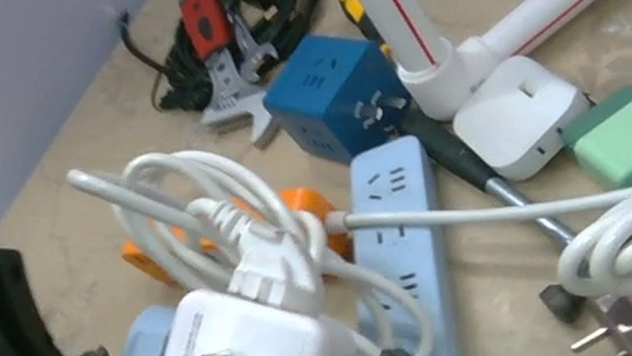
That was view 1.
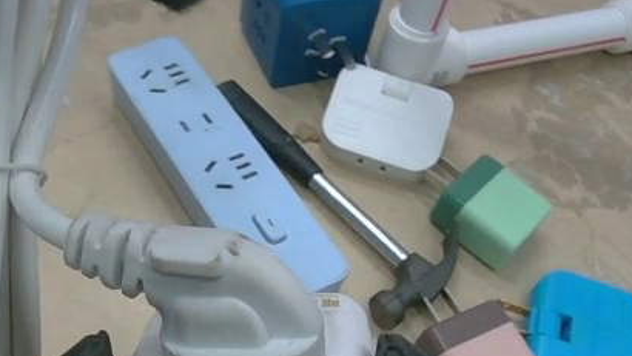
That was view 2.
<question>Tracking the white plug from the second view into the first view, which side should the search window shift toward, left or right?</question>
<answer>right</answer>
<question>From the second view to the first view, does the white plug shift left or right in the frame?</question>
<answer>right</answer>
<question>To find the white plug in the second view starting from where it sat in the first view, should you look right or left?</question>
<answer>left</answer>
